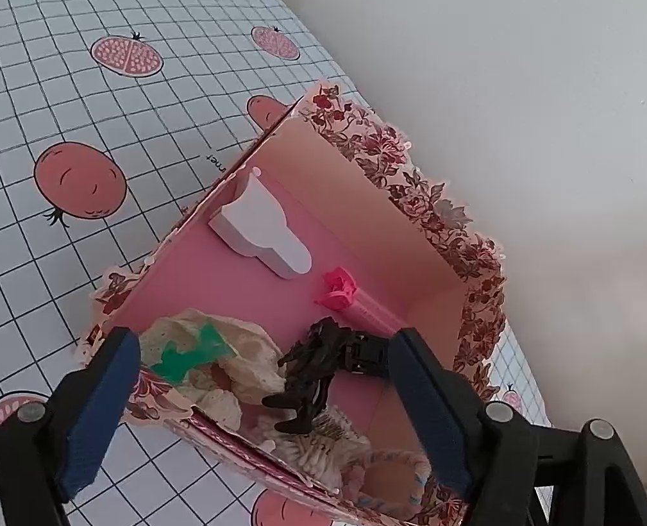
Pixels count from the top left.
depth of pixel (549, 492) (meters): 0.50
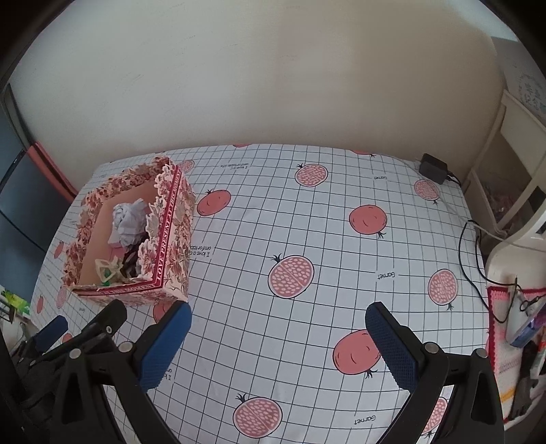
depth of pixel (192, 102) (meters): 0.44
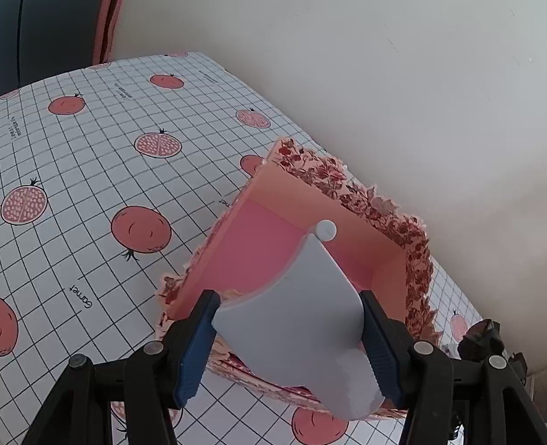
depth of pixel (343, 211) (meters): 0.32
